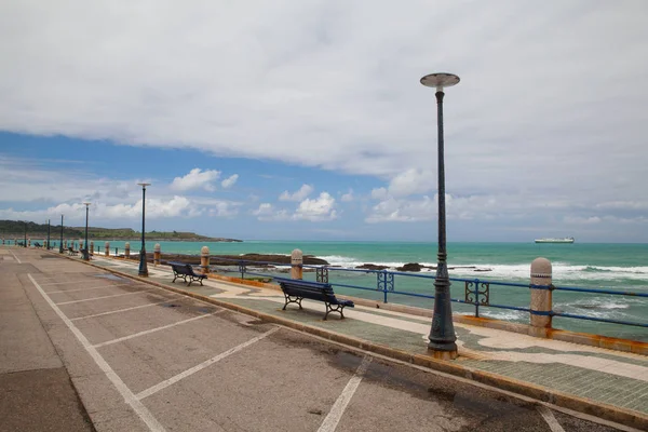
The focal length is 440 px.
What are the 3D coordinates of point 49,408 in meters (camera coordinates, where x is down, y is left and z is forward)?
(2.35, 3.35, 5.39)

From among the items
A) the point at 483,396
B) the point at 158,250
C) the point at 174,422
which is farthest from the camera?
the point at 158,250

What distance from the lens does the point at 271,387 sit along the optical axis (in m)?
6.36

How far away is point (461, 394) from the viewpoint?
617 centimetres

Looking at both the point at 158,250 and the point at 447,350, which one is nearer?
the point at 447,350

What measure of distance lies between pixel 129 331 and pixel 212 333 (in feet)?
6.35

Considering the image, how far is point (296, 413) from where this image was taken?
17.8 ft

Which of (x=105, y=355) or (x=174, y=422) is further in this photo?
(x=105, y=355)

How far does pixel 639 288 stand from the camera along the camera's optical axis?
41375mm

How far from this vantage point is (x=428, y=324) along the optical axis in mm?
10812

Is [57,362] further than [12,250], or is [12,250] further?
[12,250]

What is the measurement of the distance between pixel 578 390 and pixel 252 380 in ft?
15.0

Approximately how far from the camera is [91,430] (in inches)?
189

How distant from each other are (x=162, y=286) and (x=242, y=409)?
1522 cm

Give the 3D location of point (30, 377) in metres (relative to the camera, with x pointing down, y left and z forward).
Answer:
(2.42, 4.40, 6.64)

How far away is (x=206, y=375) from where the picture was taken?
22.5 feet

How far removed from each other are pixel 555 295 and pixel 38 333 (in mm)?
35431

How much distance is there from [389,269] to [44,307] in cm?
5102

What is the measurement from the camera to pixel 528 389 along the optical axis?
6137mm

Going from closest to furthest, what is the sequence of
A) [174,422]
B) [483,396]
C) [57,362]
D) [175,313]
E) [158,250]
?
[174,422]
[483,396]
[57,362]
[175,313]
[158,250]

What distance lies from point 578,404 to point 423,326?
16.4 feet

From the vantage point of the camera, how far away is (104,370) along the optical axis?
22.9 feet

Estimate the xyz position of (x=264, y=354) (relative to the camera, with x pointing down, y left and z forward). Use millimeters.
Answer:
(2565, 1108, 8172)
